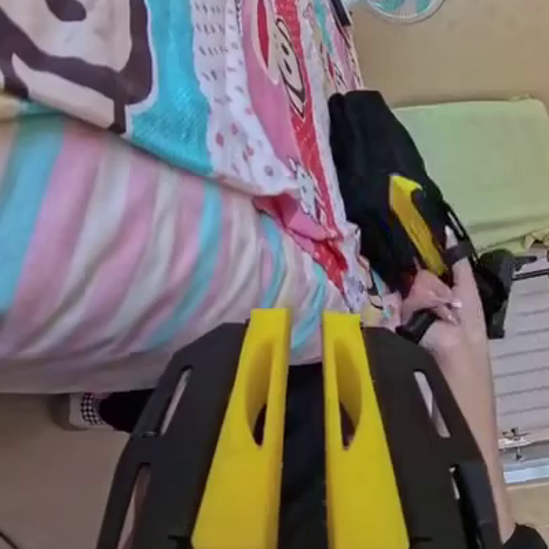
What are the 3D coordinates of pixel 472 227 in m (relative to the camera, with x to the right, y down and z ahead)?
(1.232, -0.318, 2.229)

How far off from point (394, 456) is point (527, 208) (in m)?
2.653

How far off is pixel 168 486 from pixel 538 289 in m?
2.825

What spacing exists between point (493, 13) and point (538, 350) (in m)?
2.126

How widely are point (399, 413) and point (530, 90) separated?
3079 millimetres

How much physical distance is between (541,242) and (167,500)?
288.5 centimetres

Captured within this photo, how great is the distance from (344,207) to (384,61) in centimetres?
189.6

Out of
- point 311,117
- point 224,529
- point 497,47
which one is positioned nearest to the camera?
point 224,529

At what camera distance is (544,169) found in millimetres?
2156

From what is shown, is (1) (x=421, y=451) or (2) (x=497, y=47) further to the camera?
(2) (x=497, y=47)

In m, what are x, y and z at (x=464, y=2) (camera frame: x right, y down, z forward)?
(0.972, -1.518, 1.670)

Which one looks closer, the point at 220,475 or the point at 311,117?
the point at 220,475

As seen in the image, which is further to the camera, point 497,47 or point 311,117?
point 497,47

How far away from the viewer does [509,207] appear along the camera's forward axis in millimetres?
2173

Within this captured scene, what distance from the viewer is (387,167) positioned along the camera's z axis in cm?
76.7

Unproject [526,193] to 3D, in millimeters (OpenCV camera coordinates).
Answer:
(1606, -569, 2158)

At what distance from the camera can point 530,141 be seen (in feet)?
7.230

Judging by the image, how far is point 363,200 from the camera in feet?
2.253

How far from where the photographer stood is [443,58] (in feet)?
6.731

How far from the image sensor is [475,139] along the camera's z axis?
2.275 metres

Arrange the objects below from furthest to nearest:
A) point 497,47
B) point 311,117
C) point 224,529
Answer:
point 497,47, point 311,117, point 224,529

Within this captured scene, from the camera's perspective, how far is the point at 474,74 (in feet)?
7.067

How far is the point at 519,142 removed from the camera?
87.17 inches
